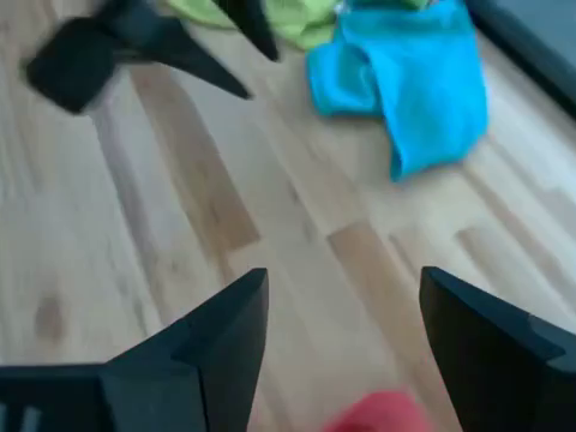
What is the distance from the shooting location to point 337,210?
0.314 metres

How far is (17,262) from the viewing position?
291 mm

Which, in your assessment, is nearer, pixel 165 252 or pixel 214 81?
pixel 214 81

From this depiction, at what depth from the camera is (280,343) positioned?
0.861 feet

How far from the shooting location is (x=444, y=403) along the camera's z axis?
243 millimetres

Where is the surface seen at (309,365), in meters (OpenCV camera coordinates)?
(0.014, 0.098, 0.255)

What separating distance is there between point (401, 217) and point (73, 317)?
0.822 feet

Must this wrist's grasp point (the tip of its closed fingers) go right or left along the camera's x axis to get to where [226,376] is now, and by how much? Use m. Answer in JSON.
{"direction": "left", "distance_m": 0.027}

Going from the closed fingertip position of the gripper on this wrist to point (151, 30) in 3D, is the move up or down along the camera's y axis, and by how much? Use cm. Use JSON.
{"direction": "up", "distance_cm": 11.6}

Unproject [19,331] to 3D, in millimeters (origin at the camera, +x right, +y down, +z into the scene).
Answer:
(-179, 77, 267)

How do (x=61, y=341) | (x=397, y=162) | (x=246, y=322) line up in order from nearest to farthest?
(x=246, y=322) < (x=61, y=341) < (x=397, y=162)

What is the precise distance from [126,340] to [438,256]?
232 mm

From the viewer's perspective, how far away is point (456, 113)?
349mm

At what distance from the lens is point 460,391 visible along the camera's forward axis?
0.081 m

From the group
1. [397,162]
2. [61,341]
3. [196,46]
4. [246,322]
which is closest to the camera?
[246,322]

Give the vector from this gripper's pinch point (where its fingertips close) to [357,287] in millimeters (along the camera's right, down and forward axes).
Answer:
(34, 33, 174)

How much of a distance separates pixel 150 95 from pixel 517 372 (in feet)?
1.263

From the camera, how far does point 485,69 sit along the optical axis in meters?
0.401

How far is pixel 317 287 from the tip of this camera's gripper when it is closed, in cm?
17.7

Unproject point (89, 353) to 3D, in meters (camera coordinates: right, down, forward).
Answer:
(-0.130, 0.090, 0.260)

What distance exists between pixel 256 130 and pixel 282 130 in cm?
2.4

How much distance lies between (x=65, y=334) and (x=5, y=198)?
130mm

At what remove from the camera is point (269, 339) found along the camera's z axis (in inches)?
10.41

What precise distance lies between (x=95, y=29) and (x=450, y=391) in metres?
0.226

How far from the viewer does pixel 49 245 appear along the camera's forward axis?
29.8 cm

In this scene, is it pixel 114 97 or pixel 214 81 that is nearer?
pixel 214 81

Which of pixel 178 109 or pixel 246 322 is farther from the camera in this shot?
pixel 178 109
